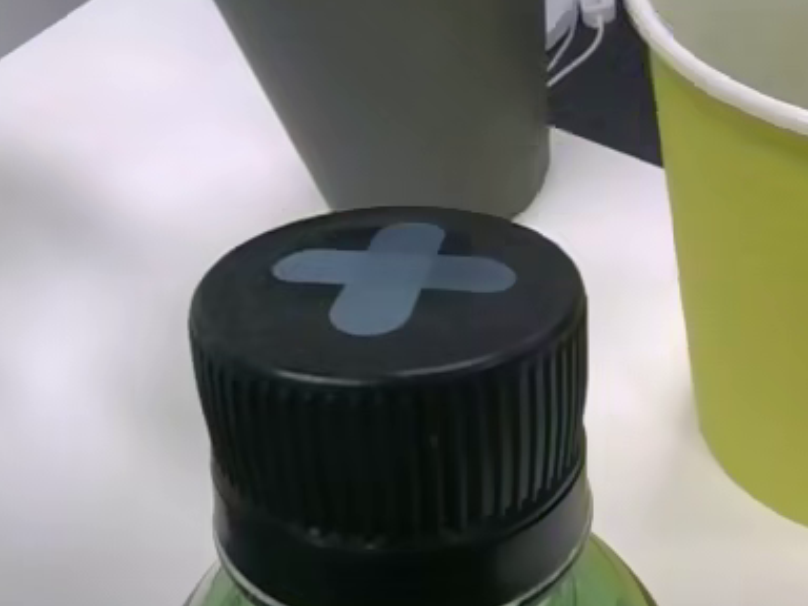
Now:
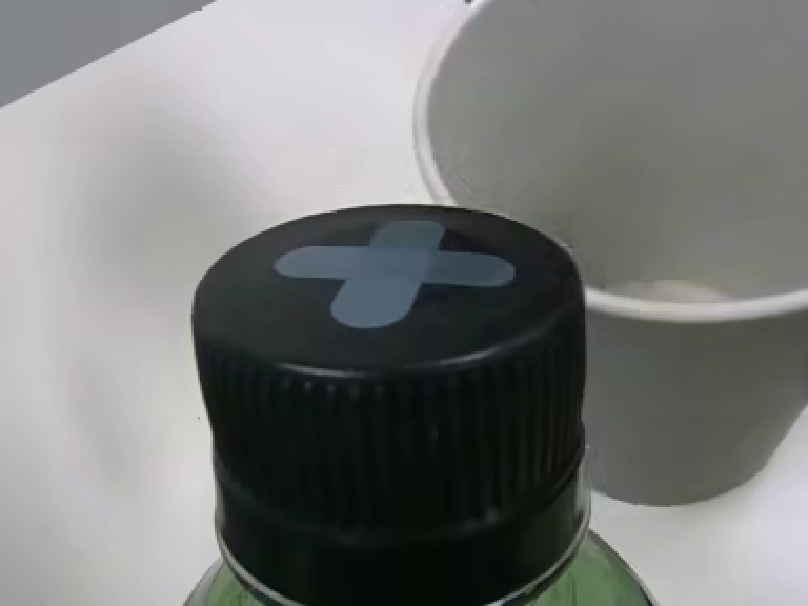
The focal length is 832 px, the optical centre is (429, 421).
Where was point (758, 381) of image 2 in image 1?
out of view
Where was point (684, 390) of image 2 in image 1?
[407, 16]
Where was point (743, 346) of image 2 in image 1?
out of view
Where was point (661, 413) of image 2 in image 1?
[406, 67]
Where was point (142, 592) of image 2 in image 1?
[19, 469]
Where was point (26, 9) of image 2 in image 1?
out of view
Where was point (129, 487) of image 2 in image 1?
out of view
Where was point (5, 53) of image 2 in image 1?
out of view
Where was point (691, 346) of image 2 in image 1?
out of view
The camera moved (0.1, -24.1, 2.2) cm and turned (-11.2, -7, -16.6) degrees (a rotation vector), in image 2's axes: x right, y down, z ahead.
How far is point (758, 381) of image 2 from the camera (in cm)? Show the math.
Match in image 1: out of view, so can't triangulate
Depth ≈ 31.5 cm
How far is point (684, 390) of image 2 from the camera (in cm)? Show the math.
Match in image 1: (407, 16)
Lens distortion: small
Corrected for the turn = (407, 16) rotated by (11.2, 7, 16.6) degrees = (671, -187)
Disparity in y = -187 - 390 = -577 px
Pixels from centre = -187 - 421 = -608 px
Depth = (focal length · move down - pixels from centre · move ahead) / disparity = (832 · (-24.1) - (-608) · 2.2) / (-577) = (-20051.2 - (-1337.6)) / (-577) = -18713.6 / (-577) = 32.4 cm
